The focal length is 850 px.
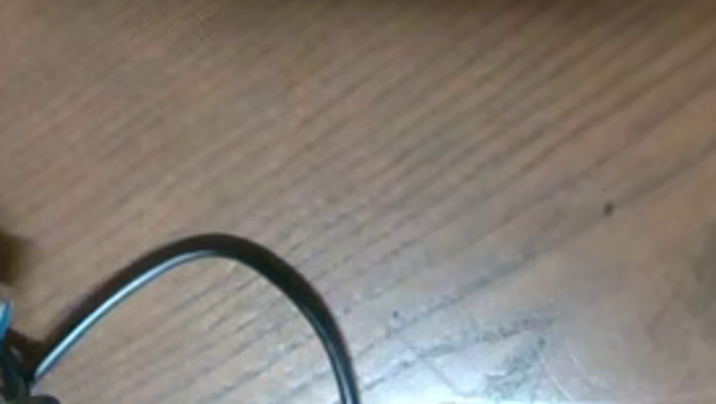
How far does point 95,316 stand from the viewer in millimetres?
236

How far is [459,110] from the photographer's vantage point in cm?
22.5

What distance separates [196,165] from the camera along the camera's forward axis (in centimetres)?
23.1

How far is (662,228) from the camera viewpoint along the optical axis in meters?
0.224

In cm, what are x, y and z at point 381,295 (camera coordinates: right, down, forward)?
(0.7, 2.5, 23.1)

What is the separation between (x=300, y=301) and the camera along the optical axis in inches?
9.15

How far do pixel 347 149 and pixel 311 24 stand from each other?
0.035m

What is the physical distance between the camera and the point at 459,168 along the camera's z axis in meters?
0.226

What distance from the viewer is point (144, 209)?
23.3 cm

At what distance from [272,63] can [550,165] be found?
0.260 feet

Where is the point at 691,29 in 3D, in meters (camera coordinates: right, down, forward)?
(0.089, -0.046, 0.218)

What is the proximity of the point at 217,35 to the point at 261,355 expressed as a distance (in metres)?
0.087

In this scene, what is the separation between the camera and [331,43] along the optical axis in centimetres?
22.5

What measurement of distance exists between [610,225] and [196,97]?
0.382 feet

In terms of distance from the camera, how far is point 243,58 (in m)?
0.227

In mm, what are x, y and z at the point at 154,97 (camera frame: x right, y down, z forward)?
(-54, -28, 230)

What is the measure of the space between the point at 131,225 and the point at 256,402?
0.059 metres

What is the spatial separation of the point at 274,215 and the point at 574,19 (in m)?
0.096
